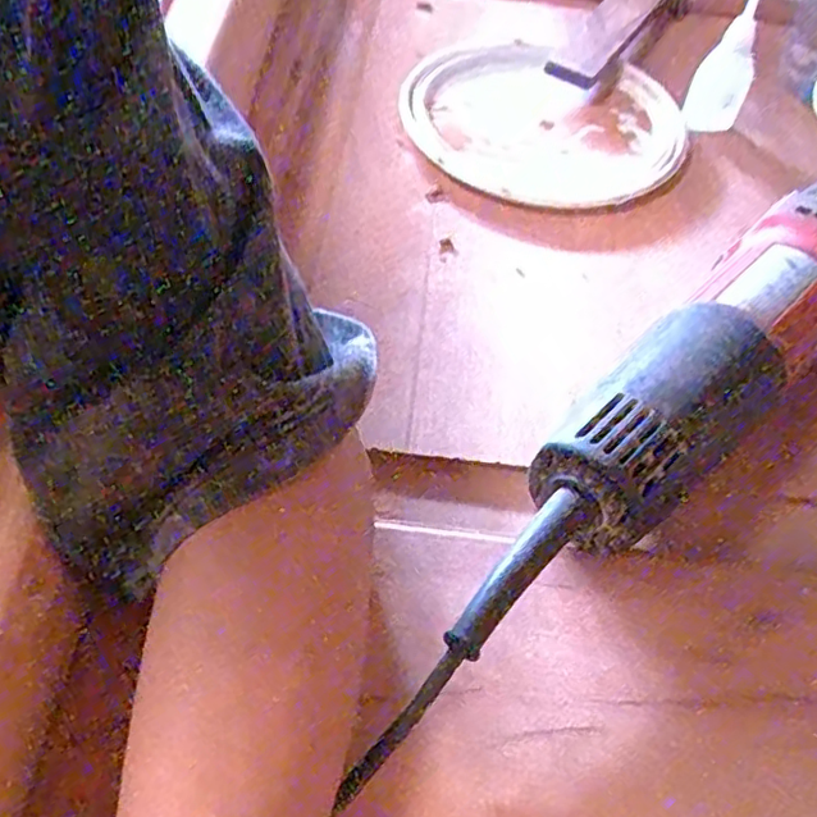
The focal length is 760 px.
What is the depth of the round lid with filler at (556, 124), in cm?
47.6
